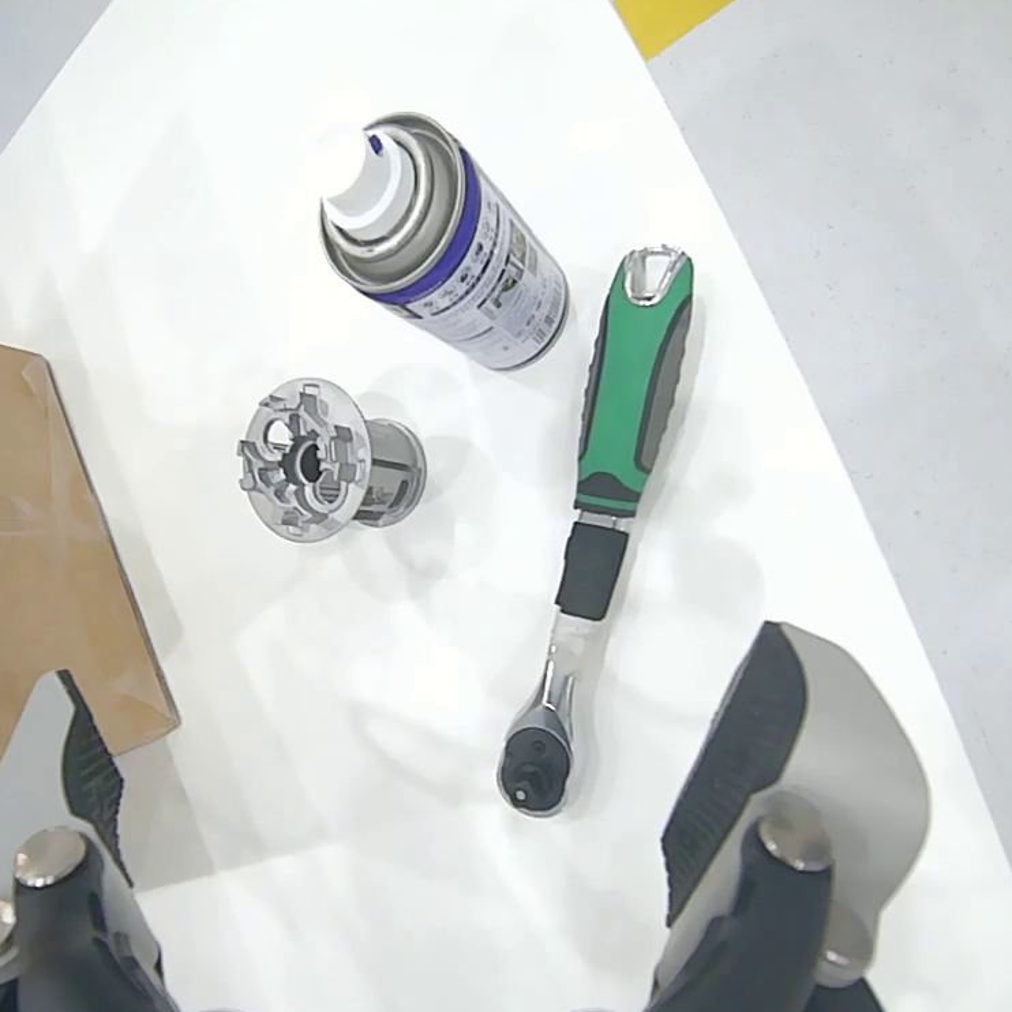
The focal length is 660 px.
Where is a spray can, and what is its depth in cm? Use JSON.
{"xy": [419, 235], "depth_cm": 16.5}
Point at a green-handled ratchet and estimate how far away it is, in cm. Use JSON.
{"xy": [643, 330], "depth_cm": 21.3}
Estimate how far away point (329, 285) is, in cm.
29.0
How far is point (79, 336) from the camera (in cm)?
36.8
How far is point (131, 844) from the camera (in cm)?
40.5
